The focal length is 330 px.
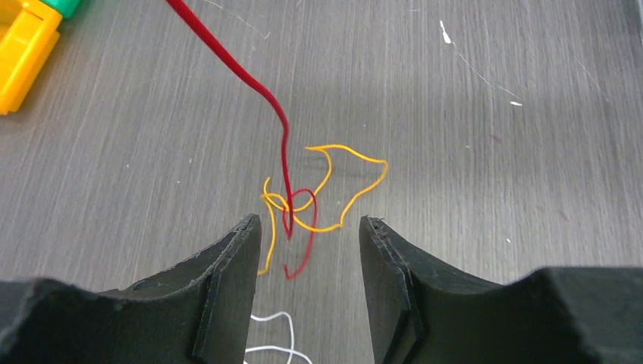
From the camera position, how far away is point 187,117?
12.25 inches

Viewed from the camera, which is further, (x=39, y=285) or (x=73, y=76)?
(x=73, y=76)

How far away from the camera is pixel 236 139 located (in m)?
0.29

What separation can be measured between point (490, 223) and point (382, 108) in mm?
125

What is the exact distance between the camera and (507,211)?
24.1 cm

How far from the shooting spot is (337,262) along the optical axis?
0.25 m

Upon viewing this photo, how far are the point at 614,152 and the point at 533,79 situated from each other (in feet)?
0.26

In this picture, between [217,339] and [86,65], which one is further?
[86,65]

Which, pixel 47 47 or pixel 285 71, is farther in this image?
pixel 47 47

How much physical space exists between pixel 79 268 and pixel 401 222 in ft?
0.92

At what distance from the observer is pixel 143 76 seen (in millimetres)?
334

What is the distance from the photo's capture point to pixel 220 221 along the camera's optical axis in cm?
27.6

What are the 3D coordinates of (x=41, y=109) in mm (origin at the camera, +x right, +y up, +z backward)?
(-297, 78, -344)

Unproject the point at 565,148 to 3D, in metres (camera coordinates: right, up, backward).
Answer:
(0.186, 0.026, -0.247)

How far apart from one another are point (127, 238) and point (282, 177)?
14.7 centimetres

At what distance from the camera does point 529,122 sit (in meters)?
0.26

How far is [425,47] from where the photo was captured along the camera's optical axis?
291 mm
